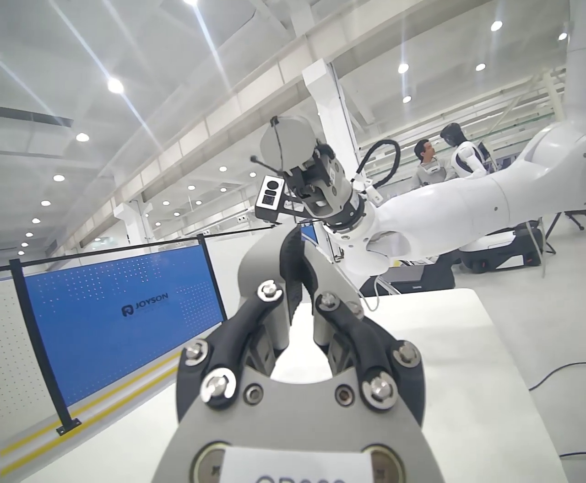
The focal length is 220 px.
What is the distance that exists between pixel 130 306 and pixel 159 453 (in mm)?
1931

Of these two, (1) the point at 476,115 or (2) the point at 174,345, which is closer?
(2) the point at 174,345

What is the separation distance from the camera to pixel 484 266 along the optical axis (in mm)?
2027

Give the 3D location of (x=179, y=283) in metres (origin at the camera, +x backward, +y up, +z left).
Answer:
(-2.164, -0.420, 1.185)

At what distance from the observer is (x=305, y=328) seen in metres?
0.573

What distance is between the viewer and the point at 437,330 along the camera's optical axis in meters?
0.399

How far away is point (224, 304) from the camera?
2.630 meters

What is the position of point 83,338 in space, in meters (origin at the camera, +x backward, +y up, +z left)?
(-1.456, -0.685, 1.529)

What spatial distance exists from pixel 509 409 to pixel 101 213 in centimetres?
777.1

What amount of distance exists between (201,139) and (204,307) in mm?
3521

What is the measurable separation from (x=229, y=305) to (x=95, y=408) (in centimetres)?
144.9

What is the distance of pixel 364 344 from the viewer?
72 millimetres

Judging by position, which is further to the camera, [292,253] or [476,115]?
[476,115]

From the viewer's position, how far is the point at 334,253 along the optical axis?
15.798ft

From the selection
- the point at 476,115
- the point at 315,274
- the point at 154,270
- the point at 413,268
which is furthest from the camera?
the point at 476,115

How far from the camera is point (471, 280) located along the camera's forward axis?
203.3cm

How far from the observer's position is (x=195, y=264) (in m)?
2.350

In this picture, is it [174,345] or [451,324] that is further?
[174,345]

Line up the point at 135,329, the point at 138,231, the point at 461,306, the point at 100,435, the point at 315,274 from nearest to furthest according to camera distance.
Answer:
the point at 315,274 → the point at 100,435 → the point at 461,306 → the point at 135,329 → the point at 138,231

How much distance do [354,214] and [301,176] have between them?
0.095 m

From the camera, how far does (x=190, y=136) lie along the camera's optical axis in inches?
173.98

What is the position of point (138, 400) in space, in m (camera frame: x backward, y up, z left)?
(-1.517, -1.166, 1.175)

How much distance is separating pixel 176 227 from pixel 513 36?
853.0cm
